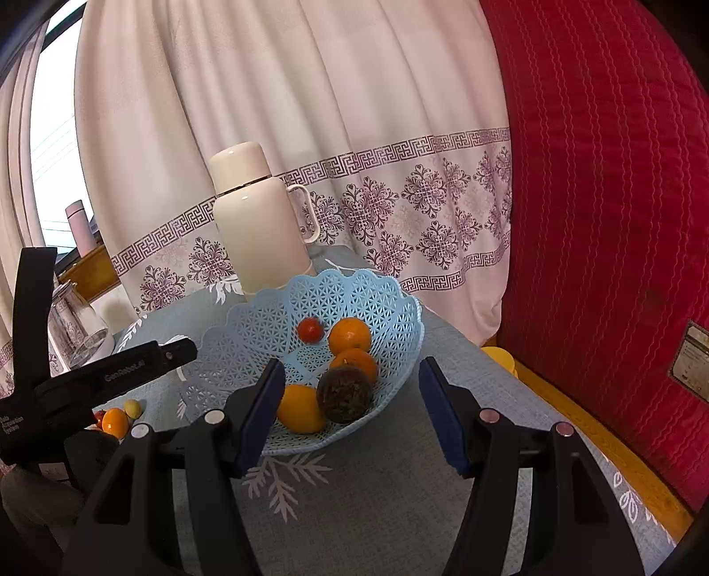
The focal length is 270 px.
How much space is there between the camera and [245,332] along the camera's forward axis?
283 millimetres

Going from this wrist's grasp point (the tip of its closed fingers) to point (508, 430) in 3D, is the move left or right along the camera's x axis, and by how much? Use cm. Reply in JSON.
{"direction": "right", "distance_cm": 4.6}

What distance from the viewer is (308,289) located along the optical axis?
30.8cm

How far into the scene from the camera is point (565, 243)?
26.14 inches

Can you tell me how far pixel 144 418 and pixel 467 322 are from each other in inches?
37.32

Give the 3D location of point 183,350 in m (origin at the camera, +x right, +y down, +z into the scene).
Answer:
(-0.125, 0.043, 0.172)

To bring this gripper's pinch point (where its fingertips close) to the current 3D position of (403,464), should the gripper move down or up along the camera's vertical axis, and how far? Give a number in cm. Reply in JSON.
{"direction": "down", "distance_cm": 7.2}

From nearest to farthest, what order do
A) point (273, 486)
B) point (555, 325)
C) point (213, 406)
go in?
point (273, 486) → point (213, 406) → point (555, 325)

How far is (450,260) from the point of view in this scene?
0.763 m

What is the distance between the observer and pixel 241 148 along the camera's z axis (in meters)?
0.320

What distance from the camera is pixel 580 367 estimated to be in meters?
0.673

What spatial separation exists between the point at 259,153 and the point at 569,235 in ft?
2.849

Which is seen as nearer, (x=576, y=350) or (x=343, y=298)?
(x=343, y=298)

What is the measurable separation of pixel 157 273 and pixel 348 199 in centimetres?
49.6

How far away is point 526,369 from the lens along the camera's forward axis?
37.28 inches

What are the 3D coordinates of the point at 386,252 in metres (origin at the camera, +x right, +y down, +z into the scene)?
(0.096, -0.112, 0.752)

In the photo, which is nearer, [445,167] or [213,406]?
[213,406]

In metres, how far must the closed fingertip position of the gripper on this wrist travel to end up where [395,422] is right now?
0.081

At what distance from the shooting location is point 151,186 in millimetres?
470

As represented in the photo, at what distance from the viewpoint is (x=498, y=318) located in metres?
0.996

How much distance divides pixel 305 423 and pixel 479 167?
82.6cm

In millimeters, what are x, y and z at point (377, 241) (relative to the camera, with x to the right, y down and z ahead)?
(59, -121, 634)

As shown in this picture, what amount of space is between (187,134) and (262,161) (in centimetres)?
29.6

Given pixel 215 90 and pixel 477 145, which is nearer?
pixel 215 90

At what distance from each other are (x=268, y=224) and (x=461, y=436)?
35.3 centimetres

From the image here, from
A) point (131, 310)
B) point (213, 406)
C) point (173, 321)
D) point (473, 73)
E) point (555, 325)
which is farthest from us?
point (555, 325)

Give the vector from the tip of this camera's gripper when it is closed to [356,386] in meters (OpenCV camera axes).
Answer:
(0.002, 0.024, 0.041)
